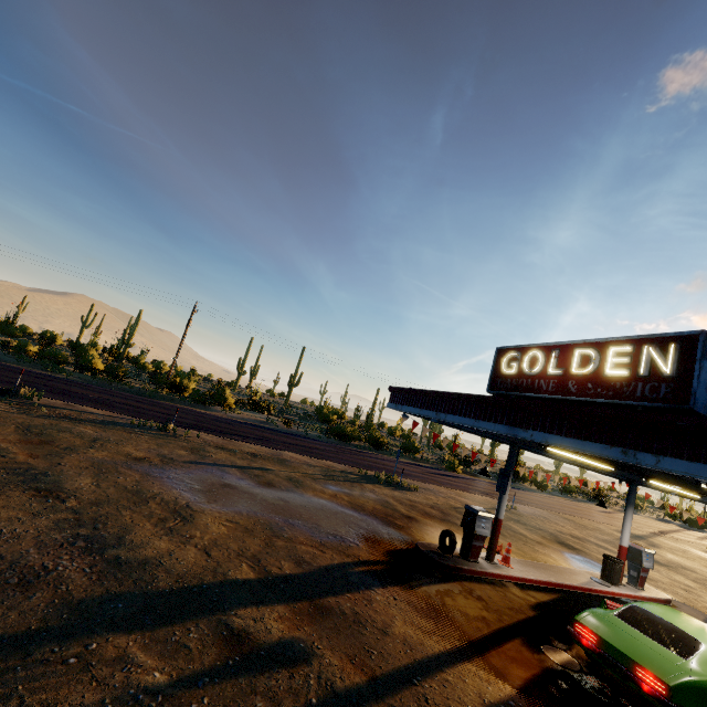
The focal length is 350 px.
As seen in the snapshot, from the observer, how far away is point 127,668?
417 cm

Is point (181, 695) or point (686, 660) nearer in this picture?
point (181, 695)

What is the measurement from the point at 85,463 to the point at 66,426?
397 cm

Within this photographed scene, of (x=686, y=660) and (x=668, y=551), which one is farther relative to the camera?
(x=668, y=551)

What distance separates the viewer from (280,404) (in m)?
59.8

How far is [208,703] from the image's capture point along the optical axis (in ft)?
13.3

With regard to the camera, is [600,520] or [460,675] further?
[600,520]

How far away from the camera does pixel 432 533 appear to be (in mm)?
13188

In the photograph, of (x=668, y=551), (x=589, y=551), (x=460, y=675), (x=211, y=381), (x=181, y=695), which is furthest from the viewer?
(x=211, y=381)

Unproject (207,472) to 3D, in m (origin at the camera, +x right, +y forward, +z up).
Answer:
(-5.18, 12.52, -4.20)

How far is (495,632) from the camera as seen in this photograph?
7449mm

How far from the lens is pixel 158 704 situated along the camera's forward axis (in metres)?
3.86

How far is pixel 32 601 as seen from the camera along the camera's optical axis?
475 cm

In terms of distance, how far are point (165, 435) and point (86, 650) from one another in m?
12.4

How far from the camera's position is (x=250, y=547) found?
26.2ft

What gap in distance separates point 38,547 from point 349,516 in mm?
8545

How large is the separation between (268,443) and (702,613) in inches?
792

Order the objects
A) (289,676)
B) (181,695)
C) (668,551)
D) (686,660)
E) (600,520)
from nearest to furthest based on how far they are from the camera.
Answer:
(181,695), (289,676), (686,660), (668,551), (600,520)

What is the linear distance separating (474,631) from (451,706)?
2.63 meters

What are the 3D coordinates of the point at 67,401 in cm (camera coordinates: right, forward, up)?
(-1337, 1655, -225)

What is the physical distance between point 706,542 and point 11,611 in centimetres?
5153

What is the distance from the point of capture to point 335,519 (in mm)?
11523

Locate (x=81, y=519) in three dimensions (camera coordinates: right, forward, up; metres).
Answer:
(-5.51, 7.15, -3.36)
